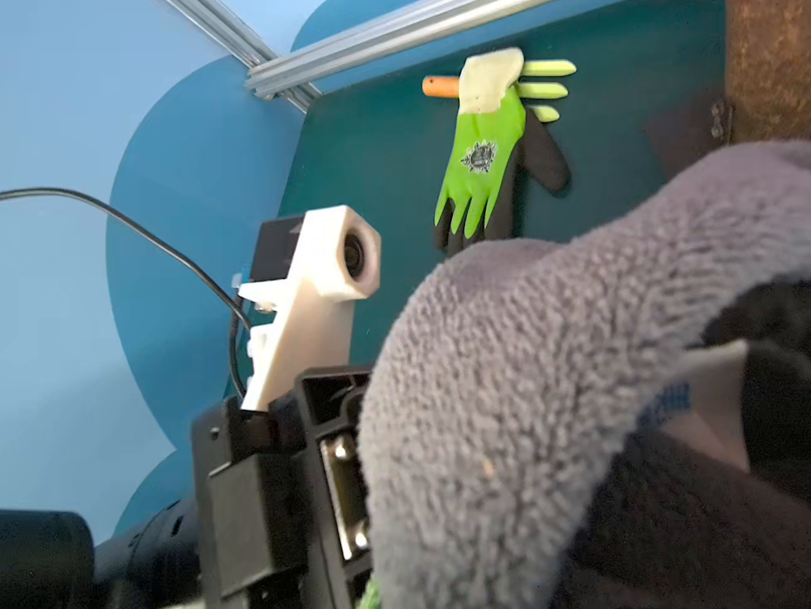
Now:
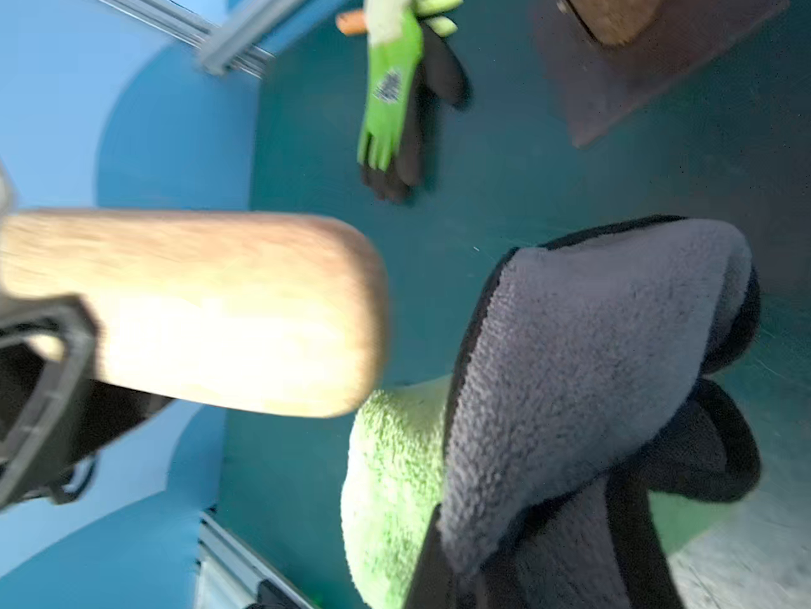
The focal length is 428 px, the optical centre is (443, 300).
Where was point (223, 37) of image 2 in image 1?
[282, 67]
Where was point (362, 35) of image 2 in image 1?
[448, 100]
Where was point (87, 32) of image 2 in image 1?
[146, 28]
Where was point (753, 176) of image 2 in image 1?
out of view
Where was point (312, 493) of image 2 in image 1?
hidden
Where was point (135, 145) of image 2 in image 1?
[167, 152]
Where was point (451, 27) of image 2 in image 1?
[554, 115]
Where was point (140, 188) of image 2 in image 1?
[162, 196]
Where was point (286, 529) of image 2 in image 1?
out of view
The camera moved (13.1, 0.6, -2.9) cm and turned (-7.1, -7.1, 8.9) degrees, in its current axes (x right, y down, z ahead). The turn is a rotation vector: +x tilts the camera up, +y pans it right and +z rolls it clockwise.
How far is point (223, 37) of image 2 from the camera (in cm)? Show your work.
In image 1: (282, 67)
Lens distortion: small, but non-square pixels can throw off triangulation
Depth by eye ≈ 68.6 cm
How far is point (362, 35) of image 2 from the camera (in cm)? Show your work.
In image 1: (448, 100)
Lens distortion: small, but non-square pixels can throw off triangulation
Depth by eye ≈ 55.7 cm
